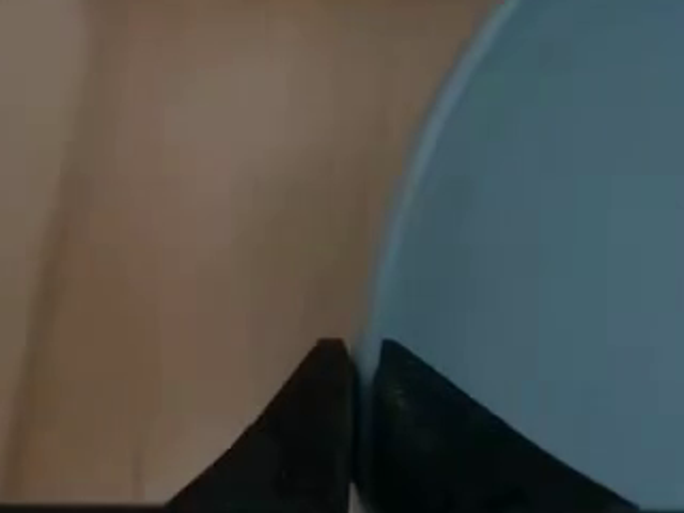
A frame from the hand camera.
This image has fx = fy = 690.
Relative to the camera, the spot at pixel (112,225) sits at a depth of 173 mm.
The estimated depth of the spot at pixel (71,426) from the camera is 167 mm.
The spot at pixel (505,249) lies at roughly 127 mm from the camera.
